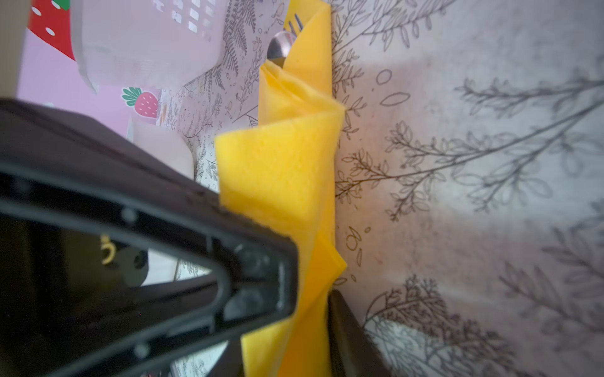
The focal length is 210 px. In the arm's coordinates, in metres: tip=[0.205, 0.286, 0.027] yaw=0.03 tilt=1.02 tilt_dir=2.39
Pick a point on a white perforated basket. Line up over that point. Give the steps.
White perforated basket: pixel (145, 43)
Where the gripper would land: (320, 296)
Offset right in the picture ≈ -0.121 m
Offset up in the picture ≈ 0.171 m
Picture right, in the arm's axes = (cos(yaw), sin(yaw)) = (cos(0.03), sin(0.03)) = (1.000, 0.030)
Picture up, in the arm's axes = (-sin(yaw), cos(yaw)) = (-0.030, 1.000)
Move = offset right × picture right + offset up × picture up = -0.121 × (1.000, 0.030) + 0.171 × (-0.030, 1.000) = (-0.126, 0.167) m
New position = tip + move = (0.205, 0.286) + (-0.126, 0.167) = (0.079, 0.453) m
Distance to move = √((-0.126)² + 0.167²) = 0.209 m
Already lined up (within 0.02 m)? 0.209 ≥ 0.02, so no
